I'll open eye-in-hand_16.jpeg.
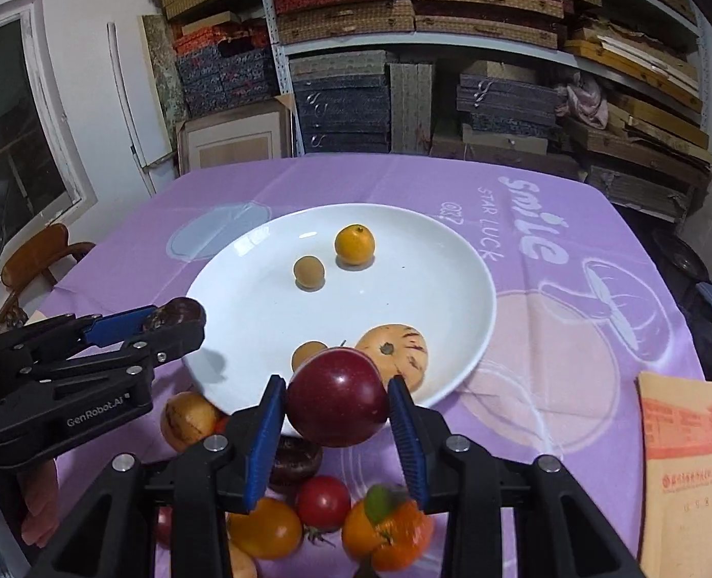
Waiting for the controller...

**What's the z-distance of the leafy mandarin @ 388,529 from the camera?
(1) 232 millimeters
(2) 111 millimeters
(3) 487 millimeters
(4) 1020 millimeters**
2

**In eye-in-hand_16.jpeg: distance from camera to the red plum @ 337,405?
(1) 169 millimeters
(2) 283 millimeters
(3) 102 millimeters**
3

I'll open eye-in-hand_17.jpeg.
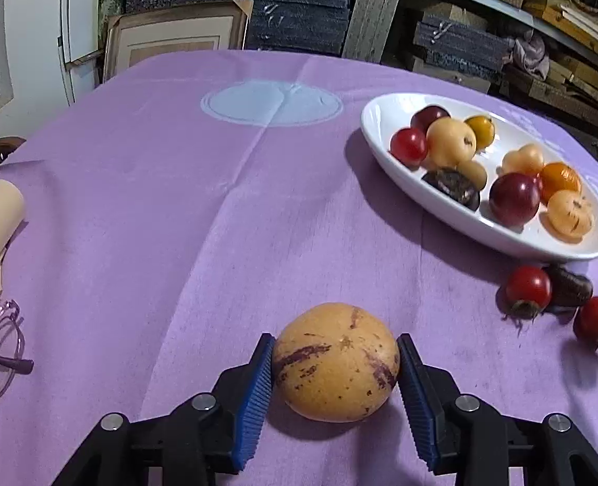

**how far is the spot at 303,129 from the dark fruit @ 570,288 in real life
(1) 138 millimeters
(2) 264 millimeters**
2

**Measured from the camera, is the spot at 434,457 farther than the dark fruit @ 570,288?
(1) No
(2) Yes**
1

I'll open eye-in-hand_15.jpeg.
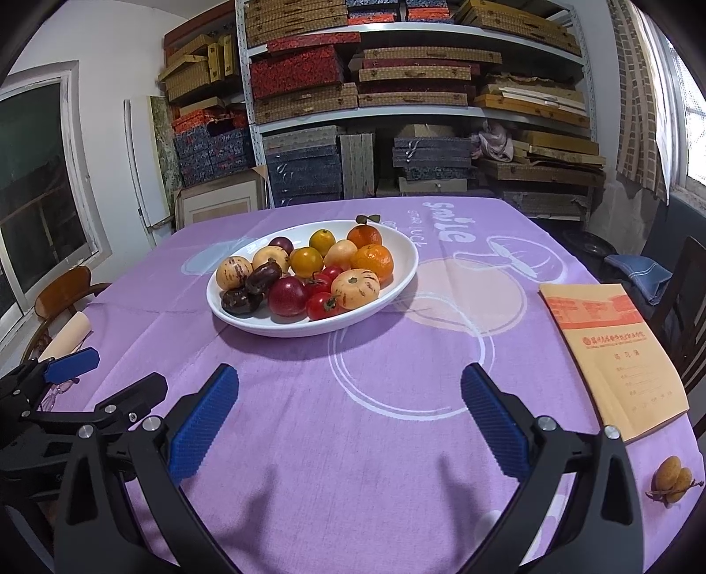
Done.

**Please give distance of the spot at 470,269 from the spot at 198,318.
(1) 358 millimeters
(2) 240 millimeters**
1

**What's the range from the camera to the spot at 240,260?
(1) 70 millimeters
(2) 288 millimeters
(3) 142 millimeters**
2

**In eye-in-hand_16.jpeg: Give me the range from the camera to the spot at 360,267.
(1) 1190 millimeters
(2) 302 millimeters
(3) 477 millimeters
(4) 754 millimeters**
2

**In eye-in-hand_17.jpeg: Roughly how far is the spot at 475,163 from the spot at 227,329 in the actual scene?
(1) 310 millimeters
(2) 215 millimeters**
2

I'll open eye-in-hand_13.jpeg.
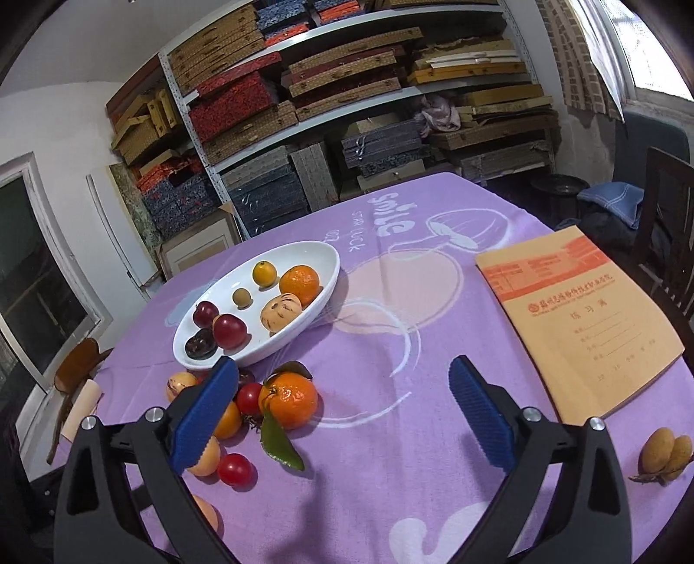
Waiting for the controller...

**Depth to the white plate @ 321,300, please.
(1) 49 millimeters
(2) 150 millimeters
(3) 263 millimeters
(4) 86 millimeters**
3

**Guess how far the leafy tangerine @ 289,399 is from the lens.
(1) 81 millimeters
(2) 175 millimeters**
2

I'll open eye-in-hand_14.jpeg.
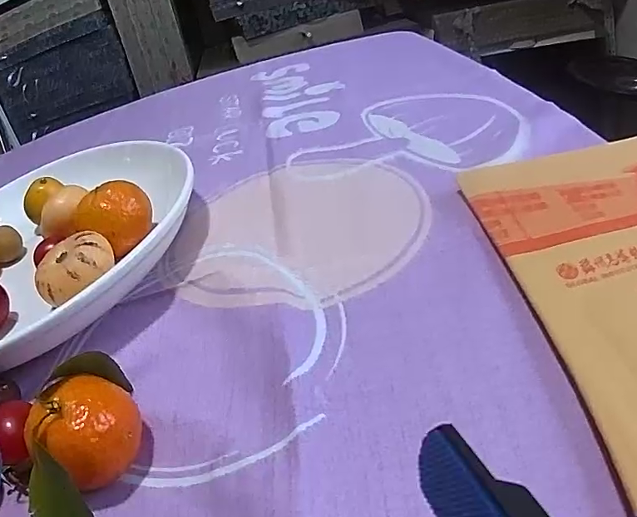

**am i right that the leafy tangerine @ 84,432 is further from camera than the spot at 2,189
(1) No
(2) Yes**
1

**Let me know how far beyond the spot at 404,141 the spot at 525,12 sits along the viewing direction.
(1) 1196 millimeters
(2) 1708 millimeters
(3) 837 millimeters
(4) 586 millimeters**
3

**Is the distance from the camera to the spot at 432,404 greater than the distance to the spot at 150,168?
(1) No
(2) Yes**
1

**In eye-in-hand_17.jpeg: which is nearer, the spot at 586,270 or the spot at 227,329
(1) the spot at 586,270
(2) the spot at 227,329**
2

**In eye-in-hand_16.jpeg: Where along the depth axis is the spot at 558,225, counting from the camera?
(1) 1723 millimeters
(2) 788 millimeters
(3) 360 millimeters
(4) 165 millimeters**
3

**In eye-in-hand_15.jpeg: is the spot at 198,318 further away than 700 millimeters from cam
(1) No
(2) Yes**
1

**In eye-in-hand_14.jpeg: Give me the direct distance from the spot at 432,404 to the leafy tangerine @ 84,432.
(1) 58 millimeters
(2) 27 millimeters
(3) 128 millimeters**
3

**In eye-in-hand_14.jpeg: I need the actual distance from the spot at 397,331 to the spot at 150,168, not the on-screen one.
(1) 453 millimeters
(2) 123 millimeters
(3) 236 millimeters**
3

